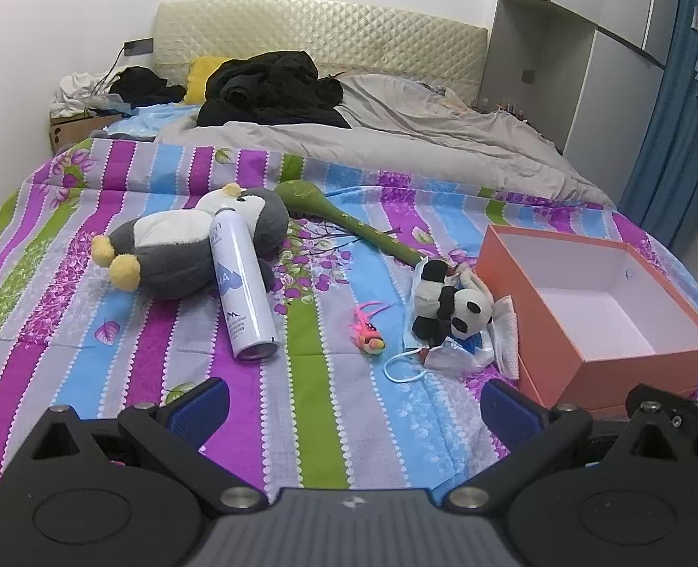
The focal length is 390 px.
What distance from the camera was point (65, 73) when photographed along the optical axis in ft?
4.438

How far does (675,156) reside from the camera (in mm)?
1720

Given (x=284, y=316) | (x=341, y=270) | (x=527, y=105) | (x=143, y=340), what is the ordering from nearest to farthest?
(x=143, y=340) → (x=284, y=316) → (x=341, y=270) → (x=527, y=105)

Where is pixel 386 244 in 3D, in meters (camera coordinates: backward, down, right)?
(-0.687, -0.070, 0.067)

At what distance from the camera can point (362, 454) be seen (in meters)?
0.376

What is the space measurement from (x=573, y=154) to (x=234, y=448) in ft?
7.644

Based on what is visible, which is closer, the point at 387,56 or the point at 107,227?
the point at 107,227

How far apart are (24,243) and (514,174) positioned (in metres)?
1.263

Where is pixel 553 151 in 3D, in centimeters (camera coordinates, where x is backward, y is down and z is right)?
(-127.1, -50.6, 77.3)

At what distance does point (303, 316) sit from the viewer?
54.4 cm

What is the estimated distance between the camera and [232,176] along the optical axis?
2.605ft

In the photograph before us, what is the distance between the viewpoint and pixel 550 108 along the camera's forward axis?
195.8 cm

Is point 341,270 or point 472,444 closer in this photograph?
point 472,444

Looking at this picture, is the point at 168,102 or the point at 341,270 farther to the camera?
the point at 168,102

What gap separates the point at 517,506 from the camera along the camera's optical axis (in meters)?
0.052

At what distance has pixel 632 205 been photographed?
2.134 meters

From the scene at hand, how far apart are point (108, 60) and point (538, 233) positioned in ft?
7.423

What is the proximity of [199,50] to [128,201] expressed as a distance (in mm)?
1410

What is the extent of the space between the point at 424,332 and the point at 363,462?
196 millimetres

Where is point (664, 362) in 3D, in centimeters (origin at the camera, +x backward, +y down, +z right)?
(-36.5, 9.7, 40.0)

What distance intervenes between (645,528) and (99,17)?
2489mm

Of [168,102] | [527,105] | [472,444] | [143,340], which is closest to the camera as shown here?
[472,444]

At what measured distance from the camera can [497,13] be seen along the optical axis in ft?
5.761
